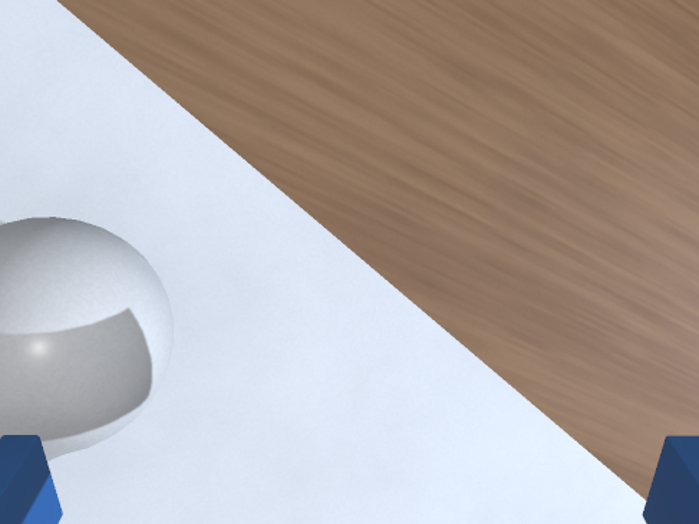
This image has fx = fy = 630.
From where the picture was taken, the spot at (412, 112) is about 18.0 cm away.
The photo places the spot at (432, 514) at a depth of 19.1 cm.
Judging by eye, the spot at (528, 53) is 18.8 cm from the camera.
Judging by eye, the spot at (550, 102) is 19.1 cm from the camera.
Along the camera's viewing axis, the spot at (419, 91) is 18.0 cm out.
The distance between the camera and the spot at (437, 105) comes out to 18.2 cm.
Measured from the camera, the spot at (553, 338) is 19.7 cm away.
